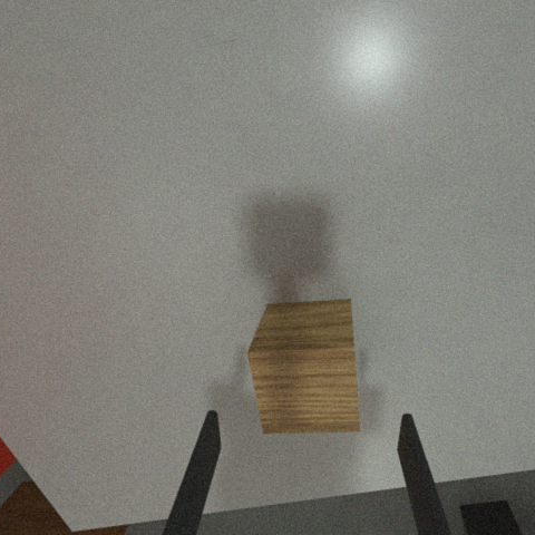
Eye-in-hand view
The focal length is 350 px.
Does the cube at (305, 368) lie closer than 3 cm to the tips of the claw? No
Quick sanity check: is pixel (164, 184) closer than 30 cm to the end effector tips? Yes
How far is pixel (223, 401) from the end of the gripper fingers (centimetres)? 16.3 cm
